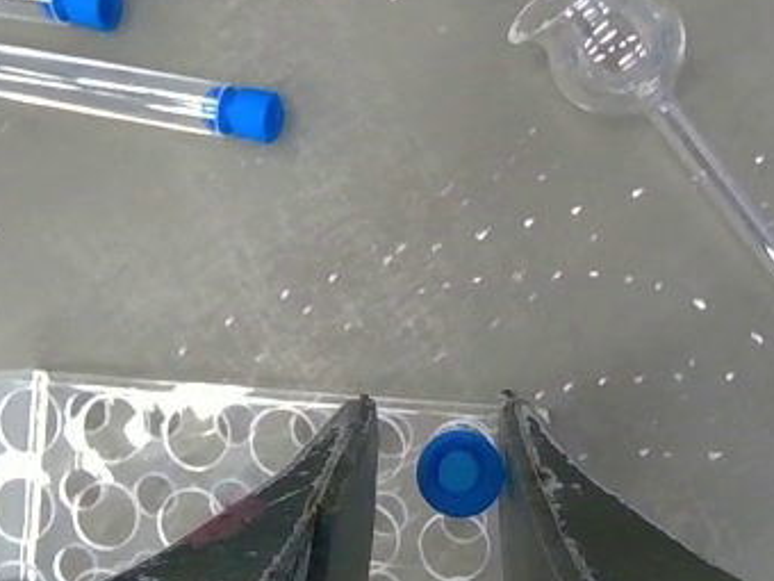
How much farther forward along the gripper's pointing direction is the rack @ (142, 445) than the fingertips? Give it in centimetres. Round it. The rack @ (142, 445) lies ahead of the gripper tips, along the gripper axis, by 4cm.
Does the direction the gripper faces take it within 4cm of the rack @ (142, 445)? no
